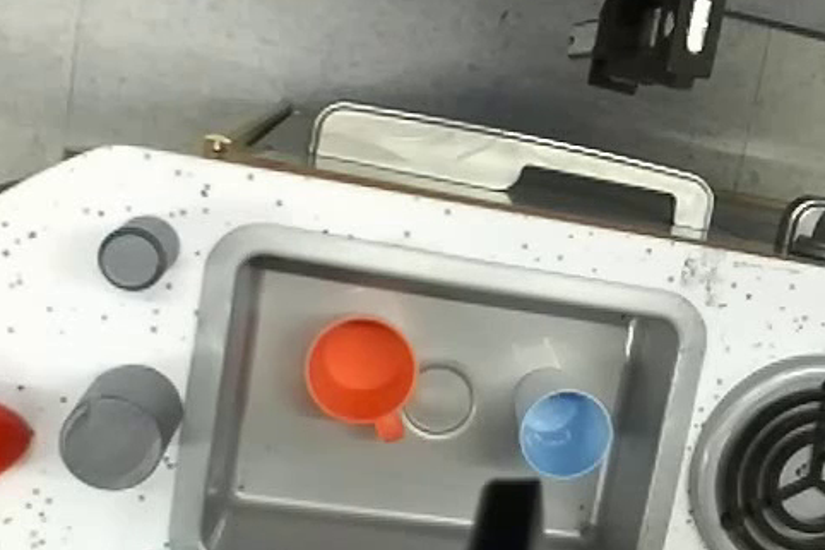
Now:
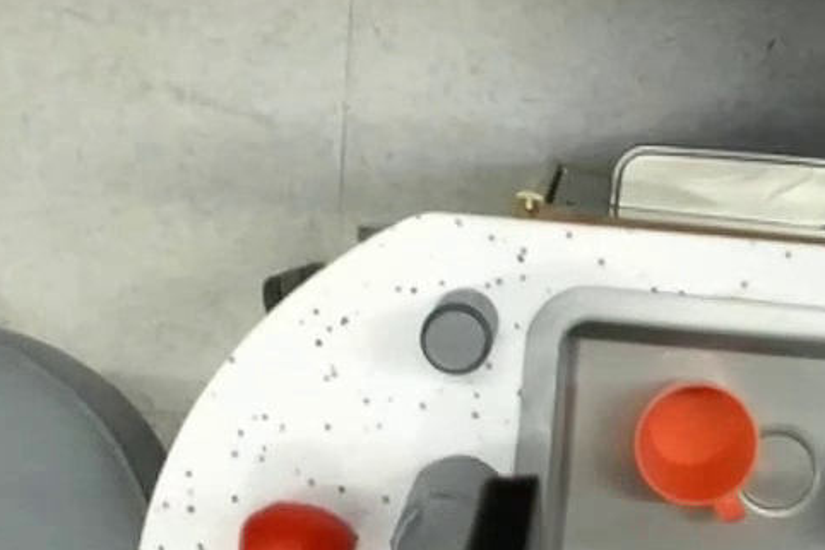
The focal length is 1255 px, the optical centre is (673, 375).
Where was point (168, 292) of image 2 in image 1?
out of view
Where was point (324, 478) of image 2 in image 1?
[4, 377]
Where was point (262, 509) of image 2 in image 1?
out of view
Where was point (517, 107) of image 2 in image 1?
[254, 46]
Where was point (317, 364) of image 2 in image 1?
[3, 272]
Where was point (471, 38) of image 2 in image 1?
out of view
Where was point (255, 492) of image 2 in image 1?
out of view
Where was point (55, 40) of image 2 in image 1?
out of view
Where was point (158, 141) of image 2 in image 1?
out of view
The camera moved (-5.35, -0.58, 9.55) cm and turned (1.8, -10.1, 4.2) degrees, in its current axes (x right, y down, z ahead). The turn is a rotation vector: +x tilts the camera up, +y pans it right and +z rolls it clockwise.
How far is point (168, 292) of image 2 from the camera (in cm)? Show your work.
Same point in image 1: out of view, so can't triangulate
Depth ≈ 108.0 cm
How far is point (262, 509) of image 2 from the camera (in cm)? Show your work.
Same point in image 1: out of view, so can't triangulate
Depth ≈ 53.8 cm
